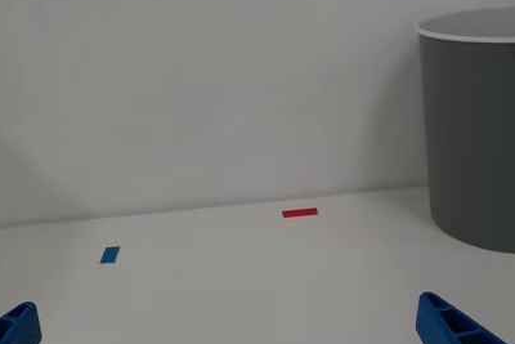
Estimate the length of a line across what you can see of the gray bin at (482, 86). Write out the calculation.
Real size ≈ 27.4 cm
Edge pixels: (480, 10), (480, 245)
Size in the image = 245 - 10 = 235 px
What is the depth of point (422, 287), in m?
0.500
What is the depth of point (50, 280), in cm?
59.9
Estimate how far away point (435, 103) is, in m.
0.526
